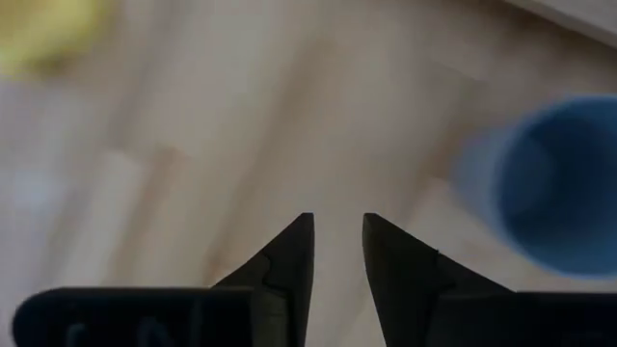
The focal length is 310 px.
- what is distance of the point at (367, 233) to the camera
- 3.9 in, roughly.
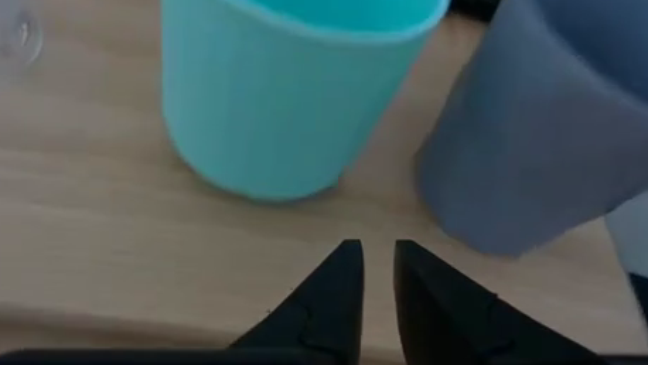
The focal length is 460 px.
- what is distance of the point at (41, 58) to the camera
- 7.5 in, roughly.
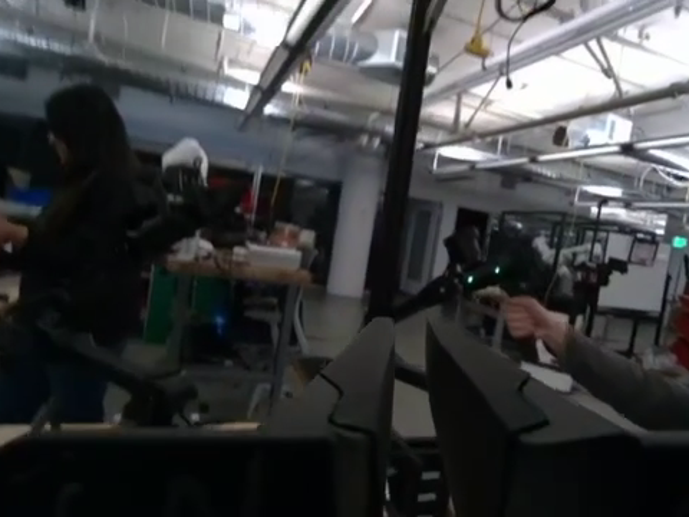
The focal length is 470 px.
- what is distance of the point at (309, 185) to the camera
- 210.8 in, roughly.
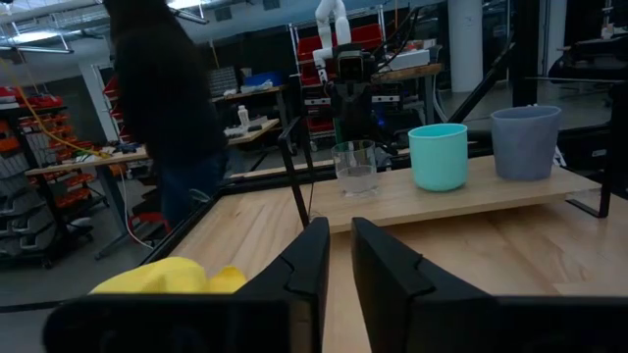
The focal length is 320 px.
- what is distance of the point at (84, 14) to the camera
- 176.9 in, roughly.
